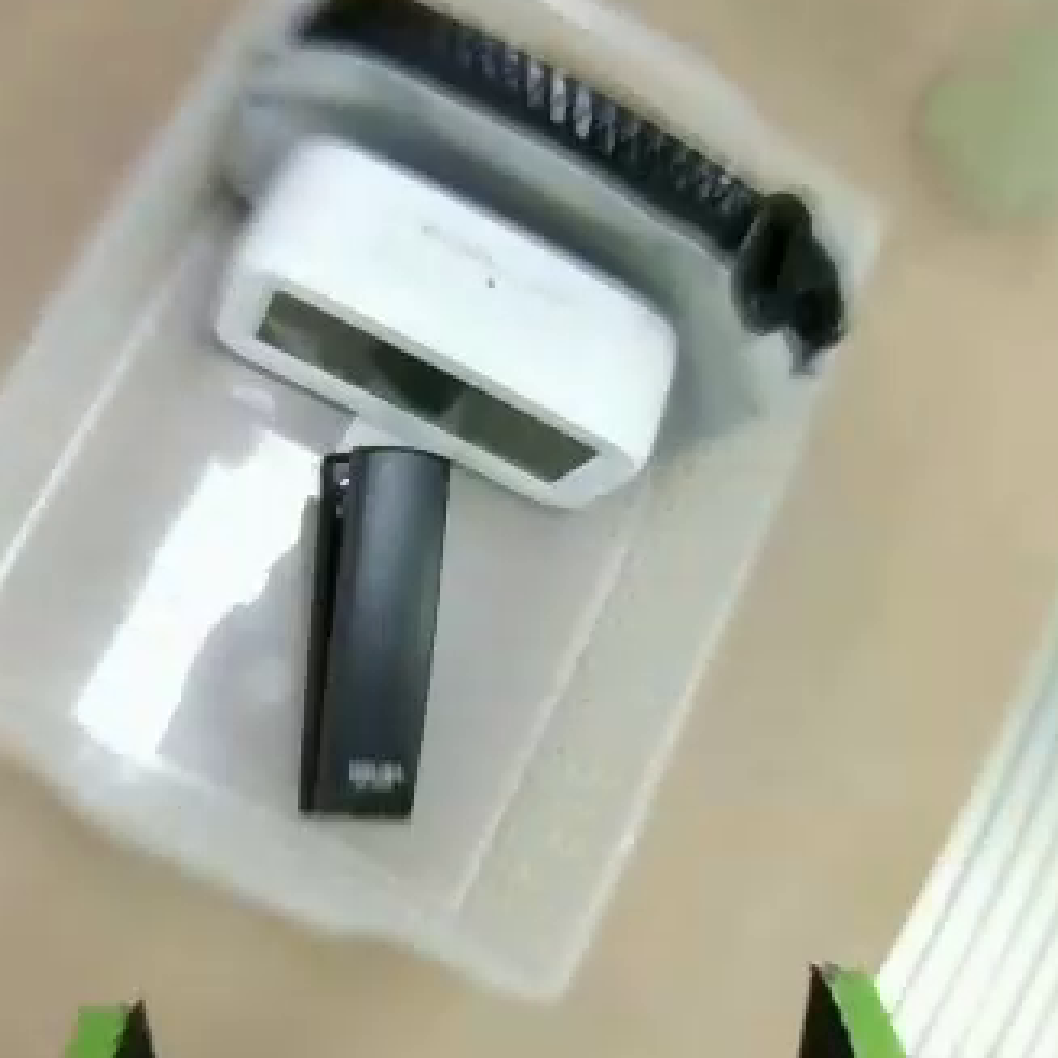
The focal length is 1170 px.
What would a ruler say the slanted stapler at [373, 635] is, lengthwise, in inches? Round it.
4 inches
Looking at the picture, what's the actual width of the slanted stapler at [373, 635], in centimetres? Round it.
4 centimetres
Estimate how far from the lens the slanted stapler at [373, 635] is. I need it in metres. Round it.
0.35 metres
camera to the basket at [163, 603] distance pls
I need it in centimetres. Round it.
37 centimetres
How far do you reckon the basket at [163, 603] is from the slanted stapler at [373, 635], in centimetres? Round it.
7 centimetres
